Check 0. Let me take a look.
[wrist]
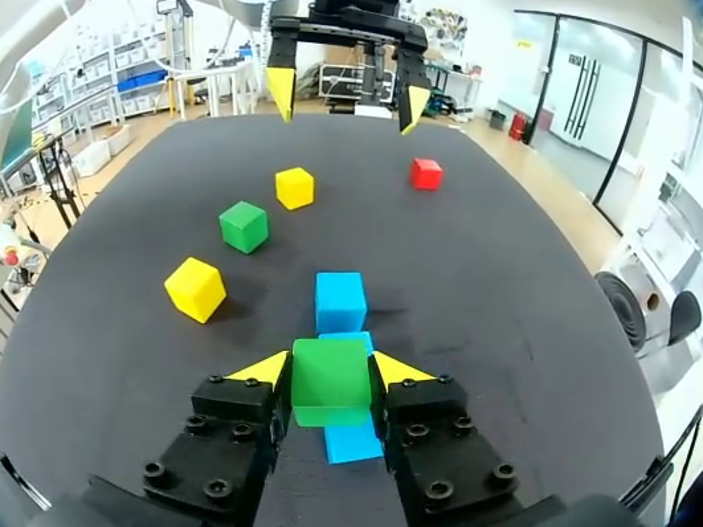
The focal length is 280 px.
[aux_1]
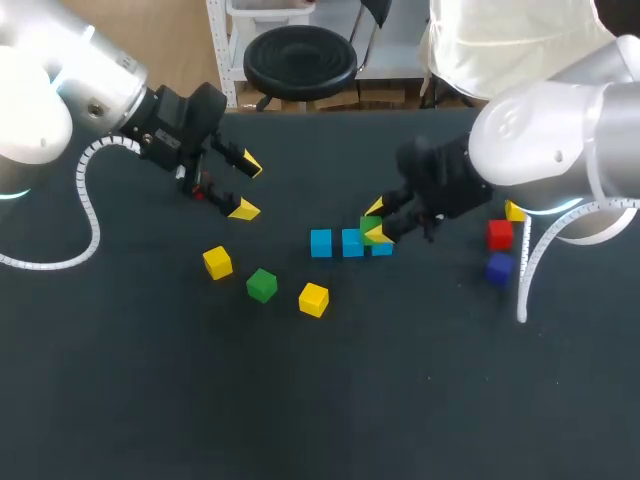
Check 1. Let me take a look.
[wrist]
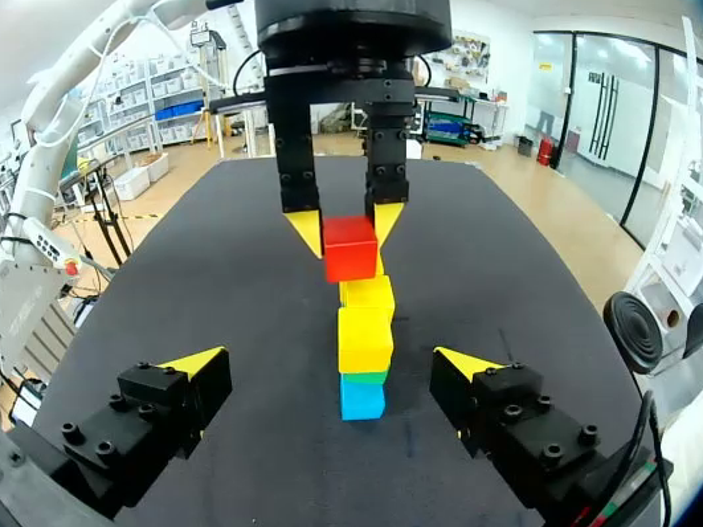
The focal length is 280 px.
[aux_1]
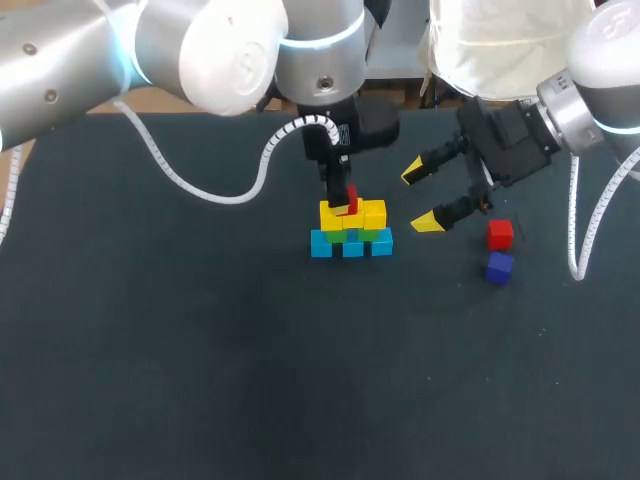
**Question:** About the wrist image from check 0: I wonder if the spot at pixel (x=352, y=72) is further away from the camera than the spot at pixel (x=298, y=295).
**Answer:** Yep

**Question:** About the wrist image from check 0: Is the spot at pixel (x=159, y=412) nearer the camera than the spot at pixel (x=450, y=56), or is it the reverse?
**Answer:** Of the spot at pixel (x=159, y=412) and the spot at pixel (x=450, y=56), the lower depth value goes to the spot at pixel (x=159, y=412).

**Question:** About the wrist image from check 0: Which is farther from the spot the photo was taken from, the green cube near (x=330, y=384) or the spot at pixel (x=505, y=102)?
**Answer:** When the green cube near (x=330, y=384) and the spot at pixel (x=505, y=102) are compared by camera distance, the farther is the spot at pixel (x=505, y=102).

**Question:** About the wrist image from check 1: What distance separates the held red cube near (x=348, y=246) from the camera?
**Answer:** The distance between the lens and the held red cube near (x=348, y=246) is 163 millimetres.

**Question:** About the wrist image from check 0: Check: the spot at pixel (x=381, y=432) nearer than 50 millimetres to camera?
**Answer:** Nope

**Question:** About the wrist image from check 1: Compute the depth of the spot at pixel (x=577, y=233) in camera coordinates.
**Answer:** The spot at pixel (x=577, y=233) lies at roughly 1921 millimetres from the camera.

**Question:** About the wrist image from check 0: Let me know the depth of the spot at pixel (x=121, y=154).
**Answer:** The distance from the camera to the spot at pixel (x=121, y=154) is 2051 millimetres.

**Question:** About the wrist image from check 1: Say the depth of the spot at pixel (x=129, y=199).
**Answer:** From the lens, the spot at pixel (x=129, y=199) is about 2205 millimetres away.

